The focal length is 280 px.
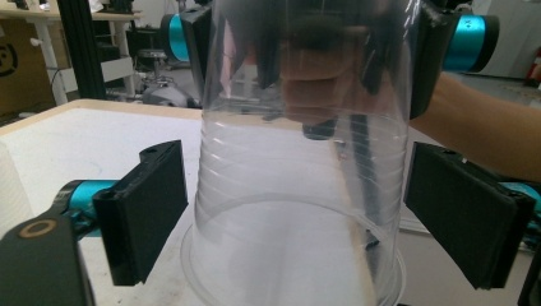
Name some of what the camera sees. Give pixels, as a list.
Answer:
- cup [300, 158]

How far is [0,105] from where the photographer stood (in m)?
1.938

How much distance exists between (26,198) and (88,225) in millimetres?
224

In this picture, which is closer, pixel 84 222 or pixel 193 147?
pixel 84 222

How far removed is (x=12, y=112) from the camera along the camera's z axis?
2010mm

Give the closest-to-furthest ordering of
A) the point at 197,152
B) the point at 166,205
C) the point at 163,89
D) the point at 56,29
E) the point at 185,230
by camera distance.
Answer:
1. the point at 166,205
2. the point at 185,230
3. the point at 197,152
4. the point at 56,29
5. the point at 163,89

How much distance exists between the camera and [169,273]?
22.8 cm

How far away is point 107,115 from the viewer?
0.542 meters

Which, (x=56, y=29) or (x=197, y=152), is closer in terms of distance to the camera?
(x=197, y=152)

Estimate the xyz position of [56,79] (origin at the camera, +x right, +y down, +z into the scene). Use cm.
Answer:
(-156.4, -53.8, 200.7)

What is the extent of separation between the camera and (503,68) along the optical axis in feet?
12.563

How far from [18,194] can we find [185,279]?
0.148 m

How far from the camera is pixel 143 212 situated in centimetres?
7.2

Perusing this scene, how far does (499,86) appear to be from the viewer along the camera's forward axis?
351.4cm

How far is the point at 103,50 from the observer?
239.0cm

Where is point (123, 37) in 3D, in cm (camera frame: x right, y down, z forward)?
(-134.7, -105.6, 251.0)

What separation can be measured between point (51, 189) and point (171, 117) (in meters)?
0.272
